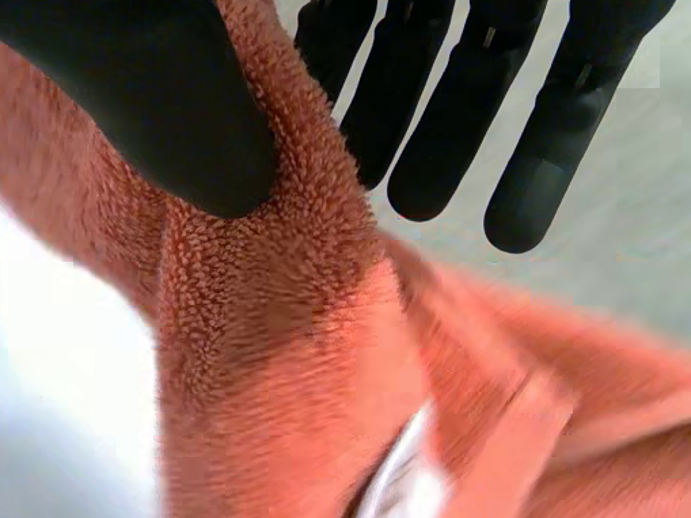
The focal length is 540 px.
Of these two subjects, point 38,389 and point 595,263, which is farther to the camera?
point 595,263

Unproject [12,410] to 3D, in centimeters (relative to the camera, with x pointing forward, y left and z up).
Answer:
(35.0, 21.5, -9.8)

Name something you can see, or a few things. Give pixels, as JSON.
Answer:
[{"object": "white label", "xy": [395, 496]}]

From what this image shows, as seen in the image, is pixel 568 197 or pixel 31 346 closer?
pixel 31 346

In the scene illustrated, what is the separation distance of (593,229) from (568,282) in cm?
5.6

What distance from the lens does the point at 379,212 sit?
53.6 centimetres

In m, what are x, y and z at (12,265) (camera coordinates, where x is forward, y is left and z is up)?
(0.436, 0.271, -0.005)

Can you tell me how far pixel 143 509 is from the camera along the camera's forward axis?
38.4 centimetres

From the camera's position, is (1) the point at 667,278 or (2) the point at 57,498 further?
(1) the point at 667,278

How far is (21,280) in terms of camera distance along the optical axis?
1.415ft

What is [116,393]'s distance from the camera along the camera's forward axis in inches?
17.23

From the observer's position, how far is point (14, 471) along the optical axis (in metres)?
0.336

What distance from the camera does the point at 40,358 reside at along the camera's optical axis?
395mm

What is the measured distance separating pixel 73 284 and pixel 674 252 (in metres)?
0.557

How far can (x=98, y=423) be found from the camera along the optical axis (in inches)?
15.87

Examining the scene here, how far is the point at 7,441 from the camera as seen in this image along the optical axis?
33.9 centimetres

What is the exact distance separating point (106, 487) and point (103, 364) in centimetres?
11.0

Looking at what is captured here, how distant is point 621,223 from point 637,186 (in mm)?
38
